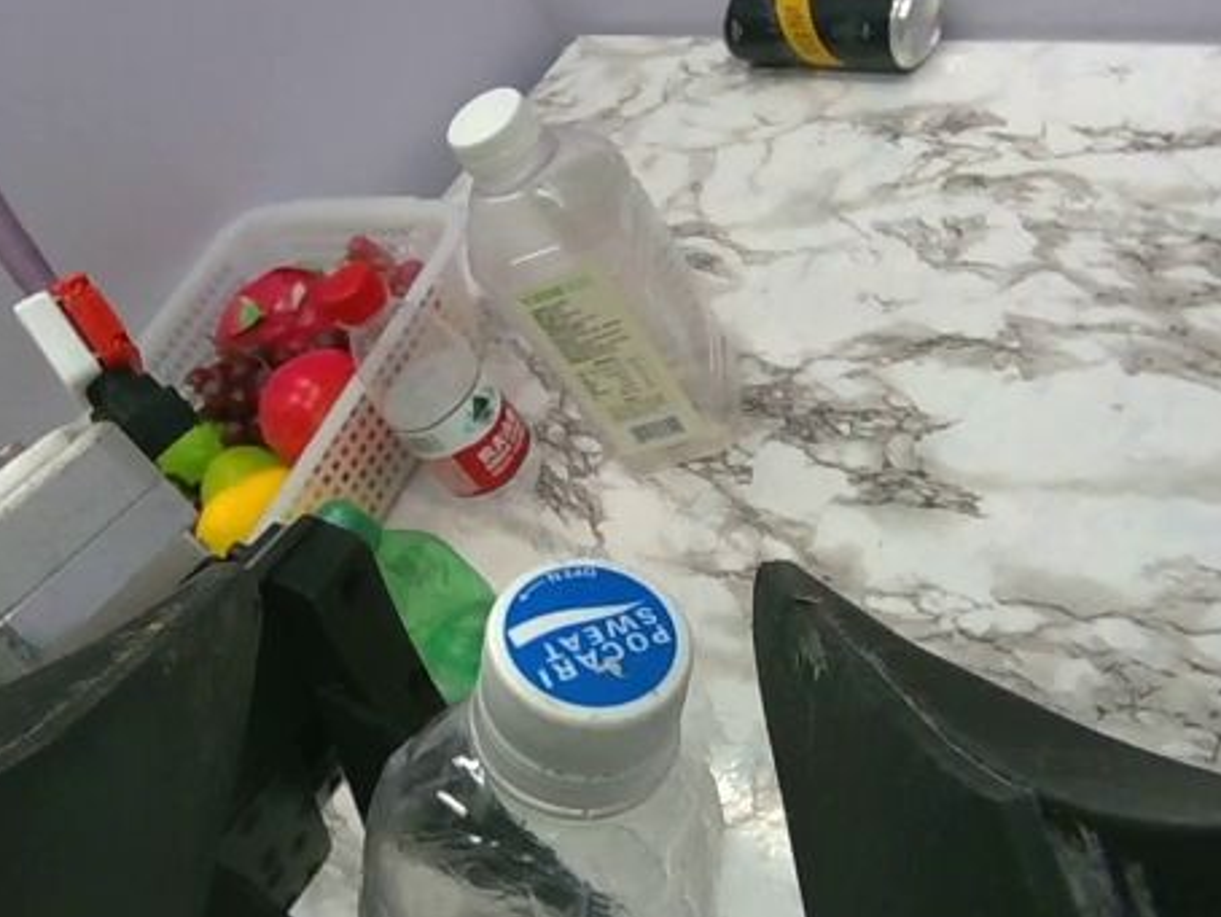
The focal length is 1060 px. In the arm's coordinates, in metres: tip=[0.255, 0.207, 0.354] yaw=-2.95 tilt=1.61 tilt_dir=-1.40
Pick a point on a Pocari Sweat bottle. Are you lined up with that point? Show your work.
Pocari Sweat bottle: pixel (547, 821)
Spot straight below the gripper: (527, 615)
Error right in the image ≈ -0.011 m
Error up in the image ≈ -0.018 m
Image right, in the arm's axes = (cos(yaw), sin(yaw)) = (cos(-2.95), sin(-2.95)) = (-0.982, -0.190)
Image up, in the arm's axes = (-sin(yaw), cos(yaw)) = (0.190, -0.982)
Move = error right × image right + error up × image up = -0.011 × (-0.982, -0.190) + (-0.018) × (0.190, -0.982) = (0.007, 0.020) m
Goal = tip + move = (0.255, 0.207) + (0.007, 0.020) = (0.262, 0.227) m
Length of the move = √(0.007² + 0.020²) = 0.021 m
Lined up (within 0.02 m)? 0.021 ≥ 0.02, so no
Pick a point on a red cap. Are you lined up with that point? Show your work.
Red cap: pixel (356, 294)
Spot straight below the gripper: (527, 615)
Error right in the image ≈ -0.180 m
Error up in the image ≈ 0.341 m
Image right, in the arm's axes = (cos(yaw), sin(yaw)) = (cos(-2.95), sin(-2.95)) = (-0.982, -0.190)
Image up, in the arm's axes = (-sin(yaw), cos(yaw)) = (0.190, -0.982)
Move = error right × image right + error up × image up = -0.180 × (-0.982, -0.190) + 0.341 × (0.190, -0.982) = (0.242, -0.301) m
Goal = tip + move = (0.255, 0.207) + (0.242, -0.301) = (0.497, -0.094) m
Length of the move = √(0.242² + (-0.301)²) = 0.386 m
Lined up (within 0.02 m)? 0.386 ≥ 0.02, so no
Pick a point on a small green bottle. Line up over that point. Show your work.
Small green bottle: pixel (445, 598)
Spot straight below the gripper: (527, 615)
Error right in the image ≈ -0.170 m
Error up in the image ≈ 0.201 m
Image right, in the arm's axes = (cos(yaw), sin(yaw)) = (cos(-2.95), sin(-2.95)) = (-0.982, -0.190)
Image up, in the arm's axes = (-sin(yaw), cos(yaw)) = (0.190, -0.982)
Move = error right × image right + error up × image up = -0.170 × (-0.982, -0.190) + 0.201 × (0.190, -0.982) = (0.205, -0.165) m
Goal = tip + move = (0.255, 0.207) + (0.205, -0.165) = (0.460, 0.042) m
Length of the move = √(0.205² + (-0.165)²) = 0.263 m
Lined up before the move (within 0.02 m)? 0.263 ≥ 0.02, so no
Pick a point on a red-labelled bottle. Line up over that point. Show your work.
Red-labelled bottle: pixel (426, 383)
Spot straight below the gripper: (527, 615)
Error right in the image ≈ -0.178 m
Error up in the image ≈ 0.332 m
Image right, in the arm's axes = (cos(yaw), sin(yaw)) = (cos(-2.95), sin(-2.95)) = (-0.982, -0.190)
Image up, in the arm's axes = (-sin(yaw), cos(yaw)) = (0.190, -0.982)
Move = error right × image right + error up × image up = -0.178 × (-0.982, -0.190) + 0.332 × (0.190, -0.982) = (0.238, -0.292) m
Goal = tip + move = (0.255, 0.207) + (0.238, -0.292) = (0.493, -0.085) m
Length of the move = √(0.238² + (-0.292)²) = 0.377 m
Lined up before the move (within 0.02 m)? 0.377 ≥ 0.02, so no
